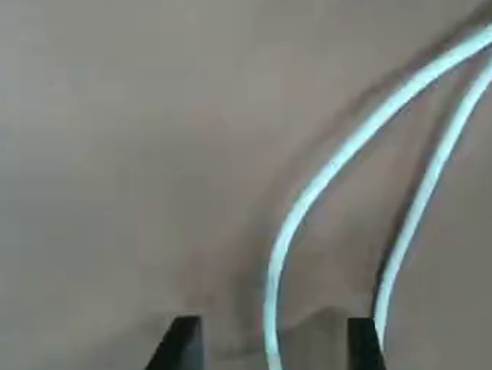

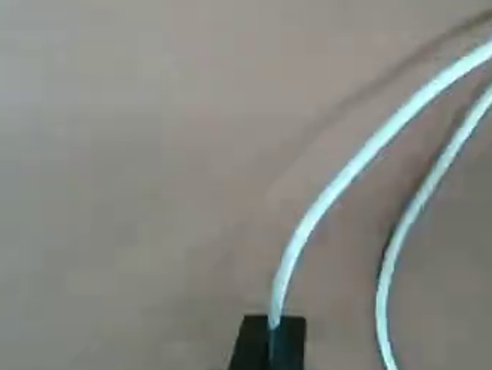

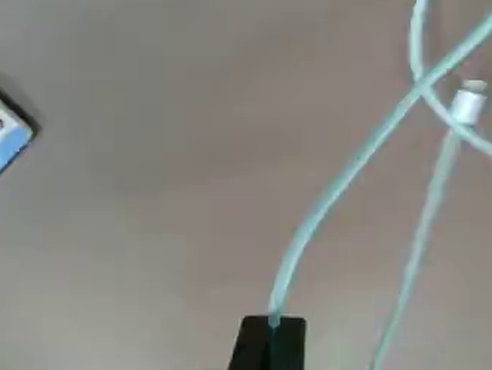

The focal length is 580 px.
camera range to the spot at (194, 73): 33.9 centimetres
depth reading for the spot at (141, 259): 45.3 centimetres
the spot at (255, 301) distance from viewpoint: 44.9 centimetres
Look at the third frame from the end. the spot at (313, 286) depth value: 16.5 centimetres
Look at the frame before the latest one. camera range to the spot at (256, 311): 21.9 centimetres
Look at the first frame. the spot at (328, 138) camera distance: 15.3 centimetres
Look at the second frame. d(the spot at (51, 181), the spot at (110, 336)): 6.3 centimetres
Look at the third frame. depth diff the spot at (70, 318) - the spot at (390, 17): 23.9 centimetres
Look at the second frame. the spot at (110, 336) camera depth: 22.6 centimetres
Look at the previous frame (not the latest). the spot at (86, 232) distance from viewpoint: 21.4 centimetres
